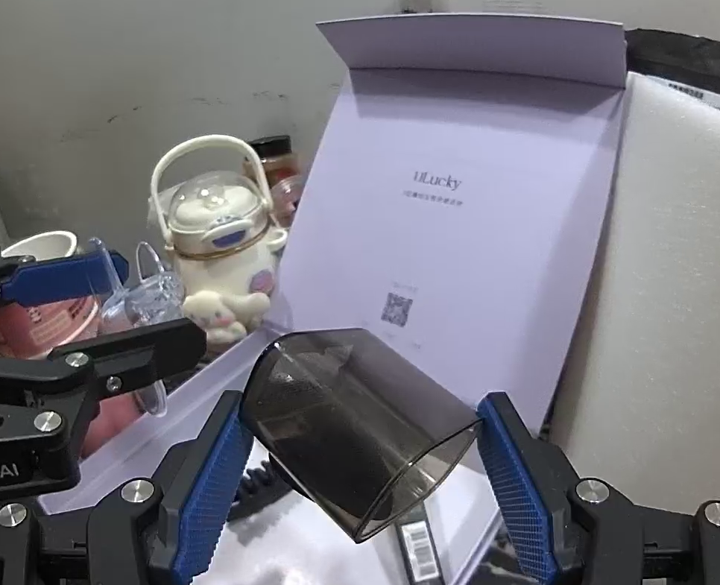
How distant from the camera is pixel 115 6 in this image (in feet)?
1.74

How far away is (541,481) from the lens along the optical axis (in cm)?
7.7

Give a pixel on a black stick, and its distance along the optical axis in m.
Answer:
(420, 552), 0.212 m

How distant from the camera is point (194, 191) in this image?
0.34m

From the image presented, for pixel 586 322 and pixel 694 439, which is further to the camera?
pixel 586 322

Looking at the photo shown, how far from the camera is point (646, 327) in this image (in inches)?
7.16

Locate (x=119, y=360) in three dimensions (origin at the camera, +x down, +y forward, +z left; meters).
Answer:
(0.020, 0.122, 0.071)

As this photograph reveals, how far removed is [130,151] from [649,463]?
2.577 feet

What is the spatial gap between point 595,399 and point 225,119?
55.6 cm

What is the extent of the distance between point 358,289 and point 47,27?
2.621 ft

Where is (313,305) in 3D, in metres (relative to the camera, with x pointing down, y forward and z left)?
(0.009, 0.334, 0.034)

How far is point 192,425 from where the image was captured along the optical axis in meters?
0.32

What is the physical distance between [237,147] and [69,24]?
1.869 ft

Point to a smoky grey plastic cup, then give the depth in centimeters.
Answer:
[353,425], 8.9 centimeters

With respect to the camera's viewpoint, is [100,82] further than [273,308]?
Yes

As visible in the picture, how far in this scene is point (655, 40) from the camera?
22.9cm

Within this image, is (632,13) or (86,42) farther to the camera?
(86,42)

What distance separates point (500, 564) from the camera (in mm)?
232

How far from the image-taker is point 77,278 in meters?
0.17
